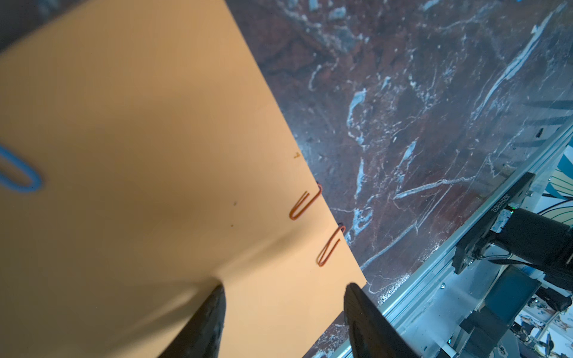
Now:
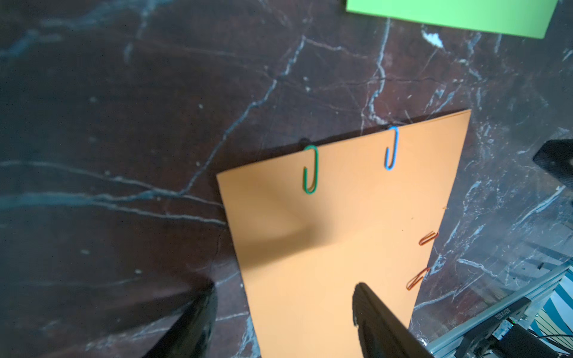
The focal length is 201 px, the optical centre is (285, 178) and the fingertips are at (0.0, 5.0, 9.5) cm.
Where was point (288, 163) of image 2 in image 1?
out of view
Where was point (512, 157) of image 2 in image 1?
[414, 20]
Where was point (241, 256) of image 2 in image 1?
out of view
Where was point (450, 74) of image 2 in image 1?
out of view
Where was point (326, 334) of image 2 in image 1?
out of view
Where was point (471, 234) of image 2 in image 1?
[400, 161]
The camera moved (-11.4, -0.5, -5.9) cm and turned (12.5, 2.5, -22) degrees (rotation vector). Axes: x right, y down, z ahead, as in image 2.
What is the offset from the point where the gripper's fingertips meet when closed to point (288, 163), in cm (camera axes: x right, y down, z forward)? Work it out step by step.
Same point in image 1: out of view, so can't triangulate
Estimated depth ≈ 8.5 cm
Right of the camera = (x - centre x) * depth / focal length = (288 - 285) * 8.5 / 201 = 0.1 cm
Down from the camera = (y - centre y) * depth / focal length = (163 - 178) * 8.5 / 201 = -0.6 cm
Offset = (right, down, depth) - fingertips = (0.1, -0.6, 8.5) - (0.0, 5.0, 9.5) = (0.1, -5.6, -1.0) cm
Between the fingers? no
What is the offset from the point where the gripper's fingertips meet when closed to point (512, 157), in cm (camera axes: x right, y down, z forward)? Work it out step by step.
Same point in image 1: (414, 20)
Lens distortion: small
Without the rotation = (414, 20) rotated by (-12.5, -2.5, 22) degrees = (425, 131)
Shift in x = 425 - 512 = -87 px
Pixels from centre = 425 - 285 = 140 px
Depth = (focal length * move right - pixels from centre * move ahead) / shift = (201 * (-11.4) - 140 * (-5.9)) / (-87) = (-2291.4 - (-826)) / (-87) = -1465.4 / (-87) = 16.8 cm
Right of the camera = (x - centre x) * depth / focal length = (512 - 285) * 16.8 / 201 = 19.0 cm
Down from the camera = (y - centre y) * depth / focal length = (157 - 178) * 16.8 / 201 = -1.8 cm
Offset = (right, down, depth) - fingertips = (19.0, -1.8, 16.8) - (0.0, 5.0, 9.5) = (19.0, -6.8, 7.3) cm
Between the fingers? no
